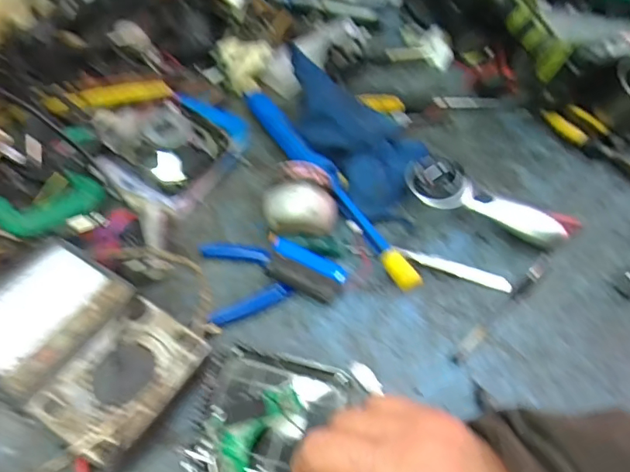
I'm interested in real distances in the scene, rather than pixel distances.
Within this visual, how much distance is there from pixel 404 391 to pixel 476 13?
533 mm

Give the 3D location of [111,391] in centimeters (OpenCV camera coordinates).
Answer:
(-14.2, 10.9, 34.8)

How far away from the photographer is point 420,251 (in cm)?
48.8

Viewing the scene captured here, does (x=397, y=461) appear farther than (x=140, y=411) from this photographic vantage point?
No

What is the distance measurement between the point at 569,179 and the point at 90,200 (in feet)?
1.63

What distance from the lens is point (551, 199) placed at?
0.54 m

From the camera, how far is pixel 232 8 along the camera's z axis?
24.62 inches

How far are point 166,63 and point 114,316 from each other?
0.37 metres

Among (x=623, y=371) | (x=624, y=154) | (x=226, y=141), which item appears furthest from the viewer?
(x=624, y=154)

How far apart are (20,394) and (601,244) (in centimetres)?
52.7

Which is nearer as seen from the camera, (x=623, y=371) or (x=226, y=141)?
(x=623, y=371)

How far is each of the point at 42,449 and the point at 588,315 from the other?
0.46 m

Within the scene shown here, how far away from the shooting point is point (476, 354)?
16.73 inches

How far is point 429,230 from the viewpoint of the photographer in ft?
1.65

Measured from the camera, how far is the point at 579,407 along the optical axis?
0.40m

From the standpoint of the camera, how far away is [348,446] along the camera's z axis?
261 millimetres

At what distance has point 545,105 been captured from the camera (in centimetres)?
60.2

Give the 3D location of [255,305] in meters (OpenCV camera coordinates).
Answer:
(-0.052, 0.061, 0.441)

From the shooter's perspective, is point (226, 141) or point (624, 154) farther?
point (624, 154)

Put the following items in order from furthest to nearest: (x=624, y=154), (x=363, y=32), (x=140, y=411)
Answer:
1. (x=363, y=32)
2. (x=624, y=154)
3. (x=140, y=411)

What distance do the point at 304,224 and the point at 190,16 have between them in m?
0.36

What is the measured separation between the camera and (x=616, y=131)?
63.0 cm

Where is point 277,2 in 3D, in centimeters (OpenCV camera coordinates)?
(-5.2, -32.1, 69.1)
